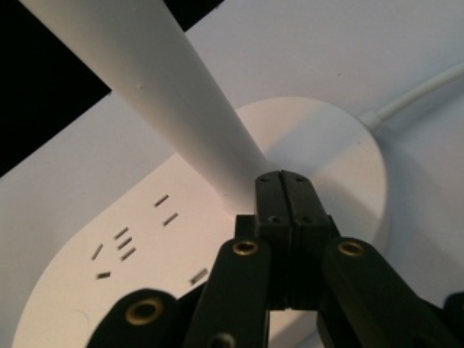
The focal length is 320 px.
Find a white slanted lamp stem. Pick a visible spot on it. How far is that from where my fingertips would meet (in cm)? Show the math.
Where the fingertips would meet: at (272, 192), depth ≈ 11.2 cm
White slanted lamp stem: at (125, 36), depth ≈ 6.3 cm
Forward = object depth - fingertip depth = 6.3 - 11.2 = -4.9 cm
Right of the fingertips ≈ -3.3 cm
Down from the fingertips ≈ -3.4 cm
Straight-line distance = √(forward² + right² + down²) = √((-4.9)² + (-3.3)² + (-3.4)²) = 6.8 cm
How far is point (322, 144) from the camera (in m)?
0.13
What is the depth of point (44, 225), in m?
0.23
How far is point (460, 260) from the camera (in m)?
0.12
